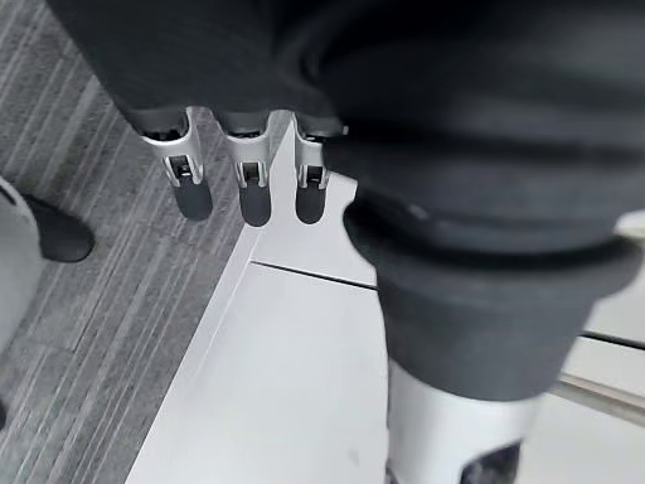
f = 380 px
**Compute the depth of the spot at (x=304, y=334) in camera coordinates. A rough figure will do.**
Approximately 36 cm

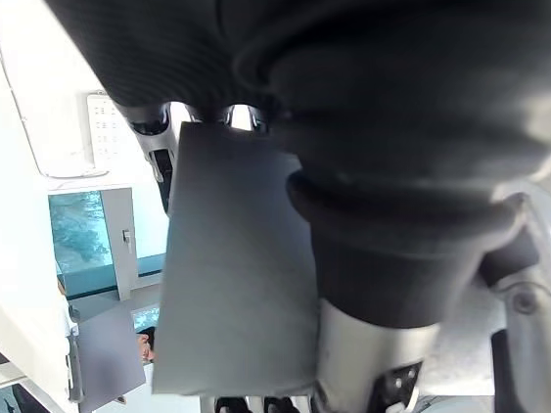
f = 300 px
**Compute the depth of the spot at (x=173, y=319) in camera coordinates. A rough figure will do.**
Approximately 8 cm

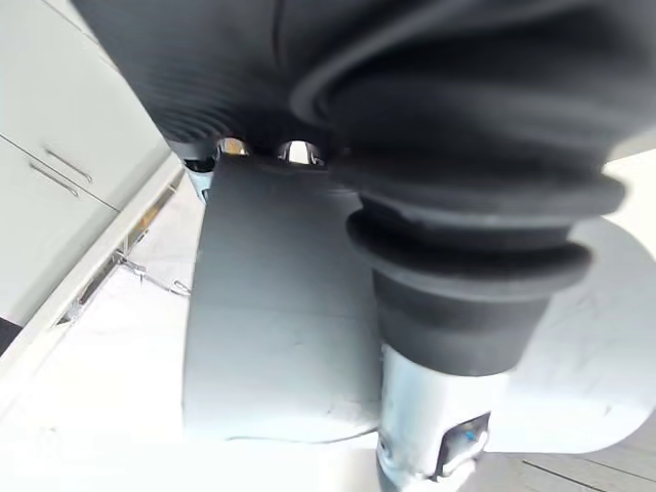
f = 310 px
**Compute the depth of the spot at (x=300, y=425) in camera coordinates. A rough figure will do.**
Approximately 8 cm

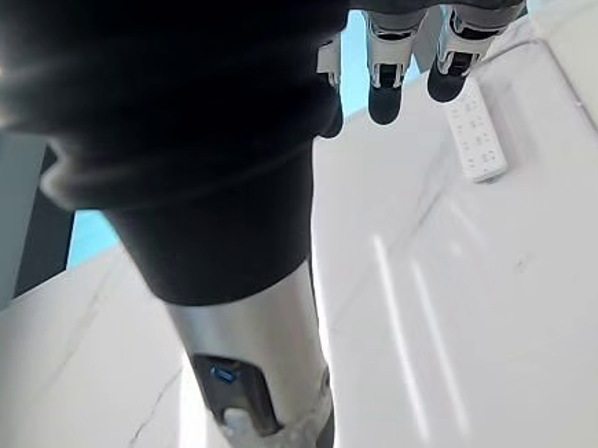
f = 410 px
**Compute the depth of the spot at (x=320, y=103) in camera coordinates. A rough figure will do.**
Approximately 6 cm

